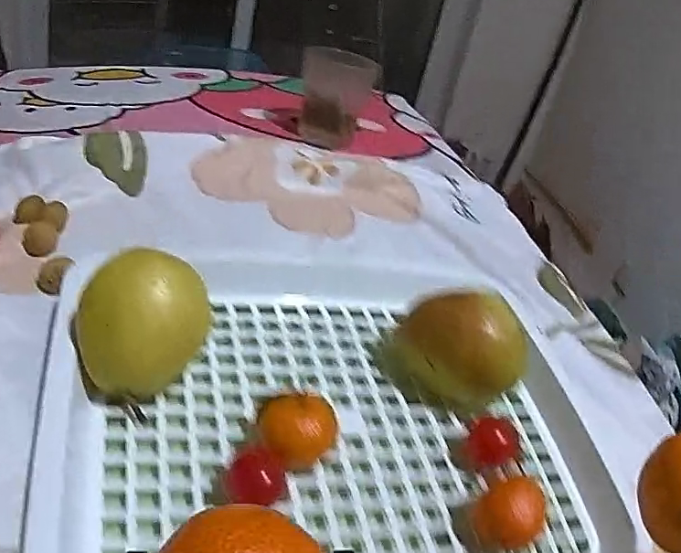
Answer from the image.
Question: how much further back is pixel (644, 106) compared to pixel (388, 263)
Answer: 124.6 cm

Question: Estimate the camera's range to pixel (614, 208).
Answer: 179.8 cm

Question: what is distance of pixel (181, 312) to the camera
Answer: 26.3 cm

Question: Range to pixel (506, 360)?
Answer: 30.5 cm

